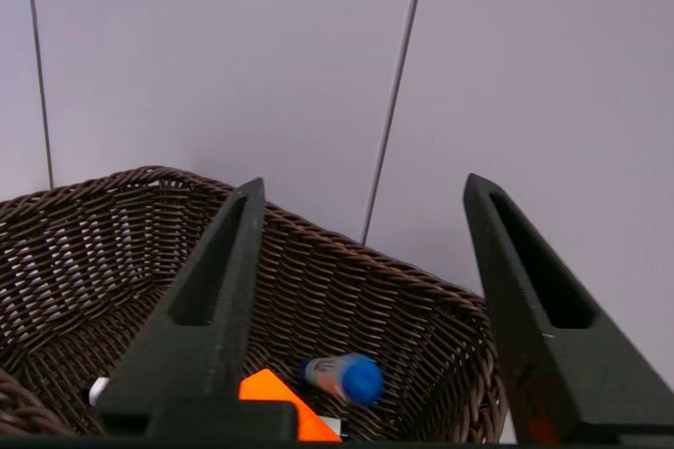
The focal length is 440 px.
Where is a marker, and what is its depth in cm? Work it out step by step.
Location: (344, 376)
Edges: (334, 396), (356, 353)
Apparent size = sqrt((356 - 334)^2 + (396 - 353)^2) = 48 px
Real size: about 2.9 cm
Depth = focal length * real size / apparent size = 440 * 2.9 / 48 = 26.6 cm
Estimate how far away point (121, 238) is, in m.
0.343
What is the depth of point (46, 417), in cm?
15.8
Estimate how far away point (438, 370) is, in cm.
25.8
